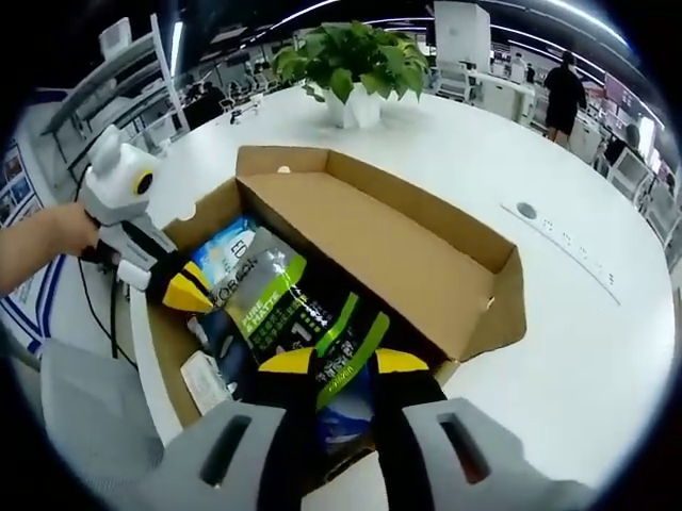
[request] Camera distance of pixel (180,162) in inches? Number only.
[reply] 25.9
[request] Camera distance of pixel (247,85) in inches? Number only.
[reply] 164.9
[request] Camera distance of pixel (391,203) in inches? Number only.
[reply] 10.9
[request] Camera distance of pixel (385,70) in inches? Number only.
[reply] 14.4
[request] Camera distance of pixel (307,176) in inches? Number only.
[reply] 12.1
[request] Camera distance of pixel (226,278) in inches? Number only.
[reply] 7.4
[request] i need the depth for pixel (398,80)
Use inches. Number only.
[reply] 15.3
